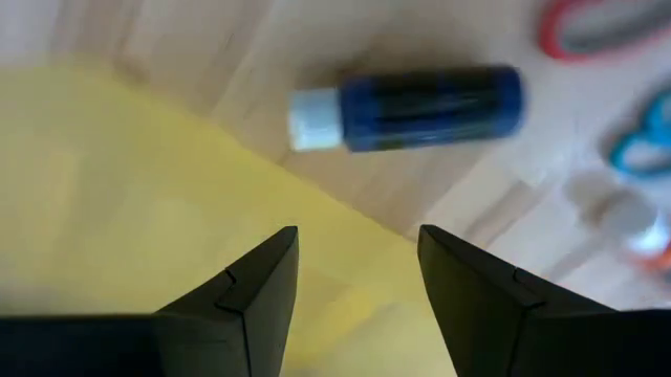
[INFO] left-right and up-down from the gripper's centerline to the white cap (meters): left: 0.02, then up: 0.03
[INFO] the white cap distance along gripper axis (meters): 0.05
